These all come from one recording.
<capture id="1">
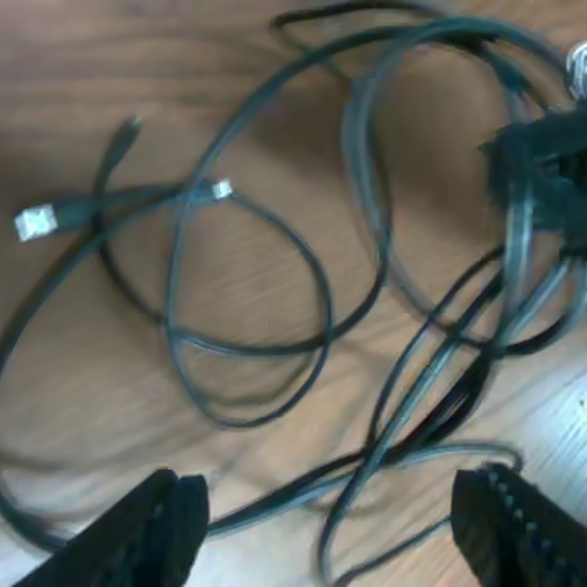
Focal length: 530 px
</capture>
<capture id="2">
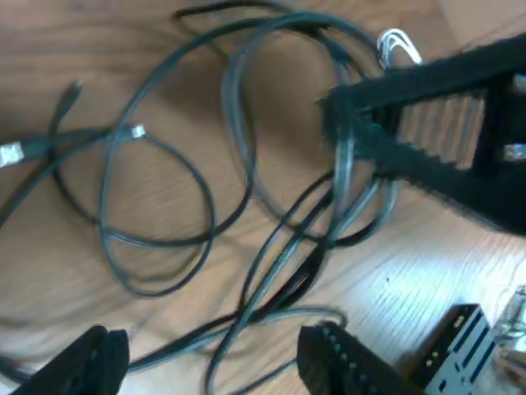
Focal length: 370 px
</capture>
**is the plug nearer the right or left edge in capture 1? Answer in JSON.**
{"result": "left"}

